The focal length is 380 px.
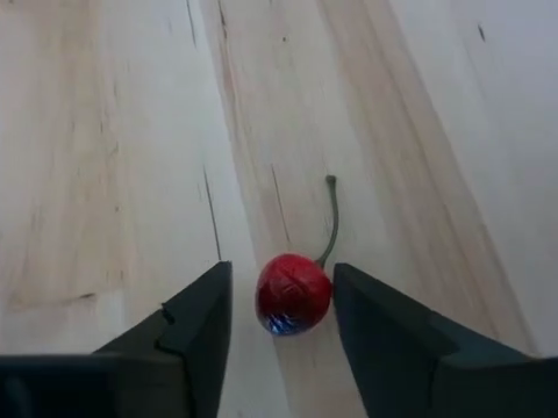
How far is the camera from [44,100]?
0.470ft

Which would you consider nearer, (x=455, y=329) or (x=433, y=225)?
(x=455, y=329)

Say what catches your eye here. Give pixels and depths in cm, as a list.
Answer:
- red cherry (293, 292): 10.1 cm

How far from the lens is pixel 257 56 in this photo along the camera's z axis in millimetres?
147

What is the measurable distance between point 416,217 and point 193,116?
8.8 cm

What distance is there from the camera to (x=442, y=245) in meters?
0.127

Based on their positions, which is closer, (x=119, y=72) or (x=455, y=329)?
(x=455, y=329)

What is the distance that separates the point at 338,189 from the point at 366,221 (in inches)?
0.56

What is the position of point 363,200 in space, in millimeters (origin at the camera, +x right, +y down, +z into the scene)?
(29, -3, 132)

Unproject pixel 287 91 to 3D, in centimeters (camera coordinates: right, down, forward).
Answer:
(0.3, -4.5, 14.3)

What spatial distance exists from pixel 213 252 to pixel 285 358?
0.135 ft

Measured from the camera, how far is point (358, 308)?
0.089 metres

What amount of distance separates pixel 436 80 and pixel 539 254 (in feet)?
0.228

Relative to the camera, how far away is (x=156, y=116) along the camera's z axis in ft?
0.462

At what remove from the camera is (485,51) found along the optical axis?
14.7cm

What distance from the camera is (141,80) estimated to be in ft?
0.476

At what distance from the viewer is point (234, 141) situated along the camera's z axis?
0.138 m
